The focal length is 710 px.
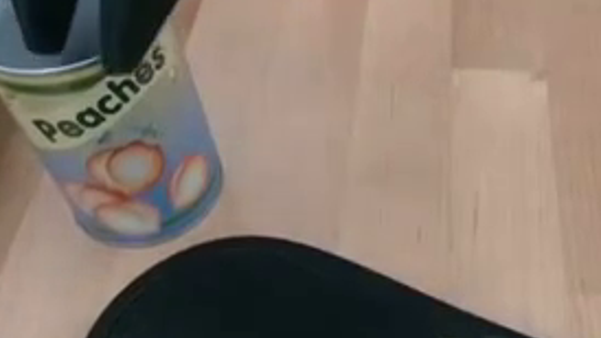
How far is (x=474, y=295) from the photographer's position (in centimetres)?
27.5

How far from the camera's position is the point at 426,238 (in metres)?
0.297

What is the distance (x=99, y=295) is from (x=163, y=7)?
134 millimetres

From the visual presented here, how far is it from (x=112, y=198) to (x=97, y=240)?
0.037m

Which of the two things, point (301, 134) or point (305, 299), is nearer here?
point (305, 299)

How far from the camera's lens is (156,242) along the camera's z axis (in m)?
0.313

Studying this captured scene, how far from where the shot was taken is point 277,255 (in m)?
0.286

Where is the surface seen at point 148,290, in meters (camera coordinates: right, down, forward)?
(-0.058, 0.048, 0.283)

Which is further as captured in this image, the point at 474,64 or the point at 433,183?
the point at 474,64

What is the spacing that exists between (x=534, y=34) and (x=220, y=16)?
0.562 ft

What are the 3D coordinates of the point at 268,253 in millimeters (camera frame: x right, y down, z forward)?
(-12, 34, 288)

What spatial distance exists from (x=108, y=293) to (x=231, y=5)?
0.618 feet

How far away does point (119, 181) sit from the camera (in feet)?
0.927

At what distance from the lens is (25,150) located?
360 millimetres

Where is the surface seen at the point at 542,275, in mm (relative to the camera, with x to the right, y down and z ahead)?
(99, 43, 277)

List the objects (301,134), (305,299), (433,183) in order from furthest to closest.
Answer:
(301,134) > (433,183) > (305,299)

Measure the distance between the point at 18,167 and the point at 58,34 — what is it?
0.448 feet

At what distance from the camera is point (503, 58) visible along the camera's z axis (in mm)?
364

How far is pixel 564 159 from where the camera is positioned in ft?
1.034

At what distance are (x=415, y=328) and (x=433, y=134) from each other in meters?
0.110

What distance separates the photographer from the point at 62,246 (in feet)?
1.047

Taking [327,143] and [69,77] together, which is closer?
[69,77]

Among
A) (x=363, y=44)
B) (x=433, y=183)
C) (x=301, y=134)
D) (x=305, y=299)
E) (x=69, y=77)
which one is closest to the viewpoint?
(x=69, y=77)
